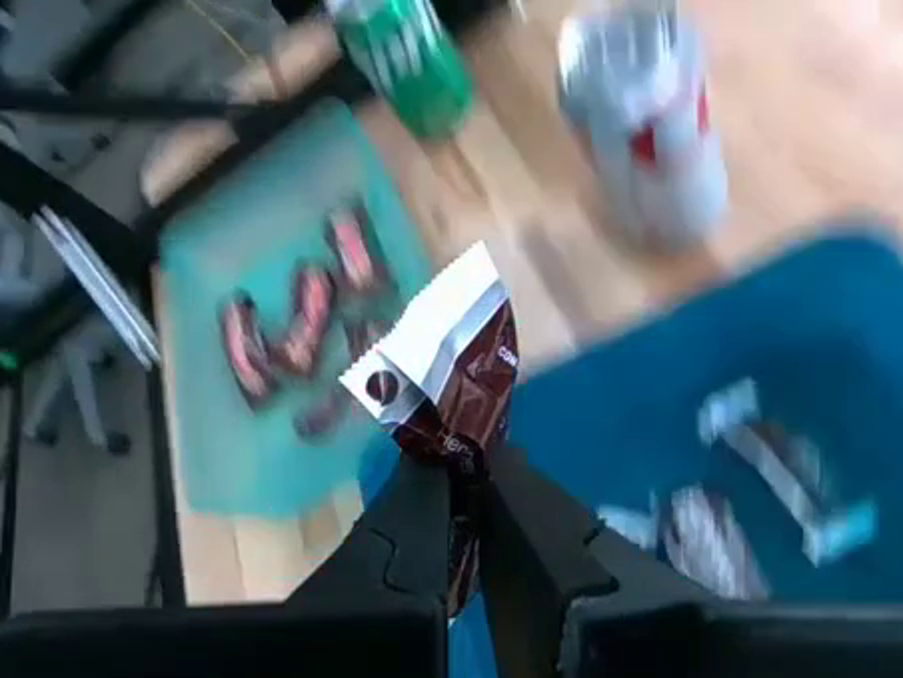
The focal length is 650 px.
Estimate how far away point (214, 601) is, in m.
0.450
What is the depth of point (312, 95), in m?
0.572
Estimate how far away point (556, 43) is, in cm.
48.3
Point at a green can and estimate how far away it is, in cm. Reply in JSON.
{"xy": [396, 41], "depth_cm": 42.5}
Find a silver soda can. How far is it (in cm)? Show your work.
Location: (632, 73)
Edge pixels: (581, 139), (708, 114)
Apparent size = sqrt((708 - 581)^2 + (139 - 114)^2) = 129 px
Actual size: about 5.9 cm
Distance from the camera = focal length * actual size / apparent size = 650 * 5.9 / 129 = 29.7 cm
